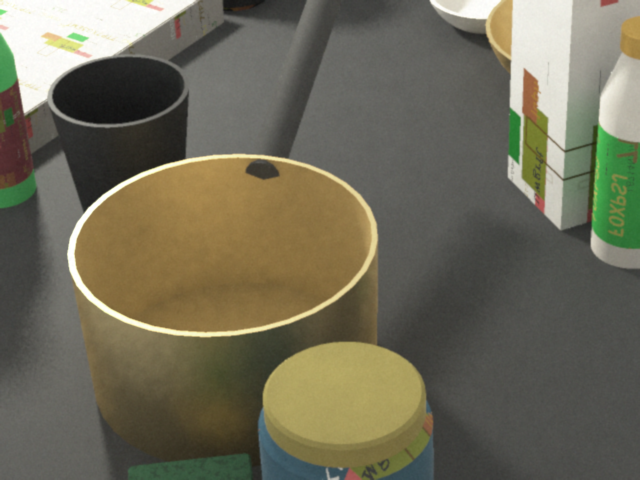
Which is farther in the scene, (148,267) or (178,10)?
(178,10)

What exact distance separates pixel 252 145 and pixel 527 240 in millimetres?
219

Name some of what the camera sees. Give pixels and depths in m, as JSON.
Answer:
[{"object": "pot", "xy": [222, 277], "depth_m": 1.022}, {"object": "jar", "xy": [346, 417], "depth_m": 0.777}]

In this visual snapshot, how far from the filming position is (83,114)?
3.513ft

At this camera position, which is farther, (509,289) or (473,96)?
(473,96)

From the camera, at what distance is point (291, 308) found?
3.288 ft

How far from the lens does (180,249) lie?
100.2 cm

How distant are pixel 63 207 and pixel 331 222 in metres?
0.227

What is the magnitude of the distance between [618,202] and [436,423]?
190mm

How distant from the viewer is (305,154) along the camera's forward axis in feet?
3.768

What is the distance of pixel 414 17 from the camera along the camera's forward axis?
1303 millimetres

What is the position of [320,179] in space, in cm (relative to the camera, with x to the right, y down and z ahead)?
(0.0, -3.5, 95.9)

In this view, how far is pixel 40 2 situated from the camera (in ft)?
4.200

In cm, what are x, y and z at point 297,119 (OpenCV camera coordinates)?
(-1.4, -7.3, 100.5)

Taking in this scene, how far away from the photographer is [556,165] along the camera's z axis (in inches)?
41.00

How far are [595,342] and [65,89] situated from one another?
369 millimetres

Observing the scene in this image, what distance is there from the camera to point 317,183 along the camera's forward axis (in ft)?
3.157

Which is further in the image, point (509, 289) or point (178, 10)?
point (178, 10)
